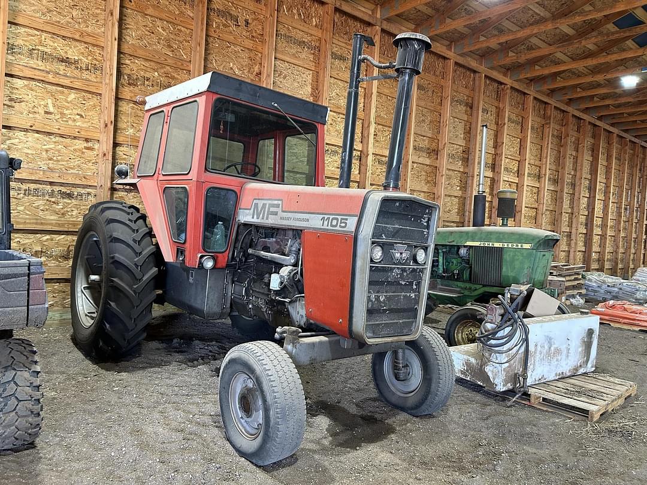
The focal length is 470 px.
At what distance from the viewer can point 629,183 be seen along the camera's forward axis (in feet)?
49.1

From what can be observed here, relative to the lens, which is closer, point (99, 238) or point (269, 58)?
point (99, 238)

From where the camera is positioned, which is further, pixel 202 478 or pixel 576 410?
pixel 576 410

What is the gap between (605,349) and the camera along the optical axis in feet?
18.0

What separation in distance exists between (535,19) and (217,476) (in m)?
9.20

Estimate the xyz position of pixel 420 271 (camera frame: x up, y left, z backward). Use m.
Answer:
(-0.18, -0.60, -2.88)

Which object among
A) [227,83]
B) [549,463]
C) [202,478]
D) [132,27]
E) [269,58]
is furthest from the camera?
[269,58]

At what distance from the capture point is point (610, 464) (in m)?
2.73

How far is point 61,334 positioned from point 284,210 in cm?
293

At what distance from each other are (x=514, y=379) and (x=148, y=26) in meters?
5.44

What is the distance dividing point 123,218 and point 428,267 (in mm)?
2524

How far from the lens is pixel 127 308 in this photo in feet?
11.7

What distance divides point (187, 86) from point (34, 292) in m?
2.06

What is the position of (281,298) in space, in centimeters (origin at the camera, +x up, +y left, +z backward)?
(-39, 29, -321)

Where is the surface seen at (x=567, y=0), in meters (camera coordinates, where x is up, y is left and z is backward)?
(4.07, -4.10, -7.86)

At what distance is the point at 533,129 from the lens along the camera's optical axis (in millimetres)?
11008

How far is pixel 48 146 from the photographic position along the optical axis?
16.4 feet

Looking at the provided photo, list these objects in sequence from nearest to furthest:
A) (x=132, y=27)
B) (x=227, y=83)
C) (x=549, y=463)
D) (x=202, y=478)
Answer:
(x=202, y=478)
(x=549, y=463)
(x=227, y=83)
(x=132, y=27)

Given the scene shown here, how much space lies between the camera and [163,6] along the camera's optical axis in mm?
5609

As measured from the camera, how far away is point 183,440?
263 centimetres

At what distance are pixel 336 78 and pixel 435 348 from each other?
17.8ft

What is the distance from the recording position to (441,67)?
880 cm

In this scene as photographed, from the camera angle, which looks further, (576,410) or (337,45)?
(337,45)
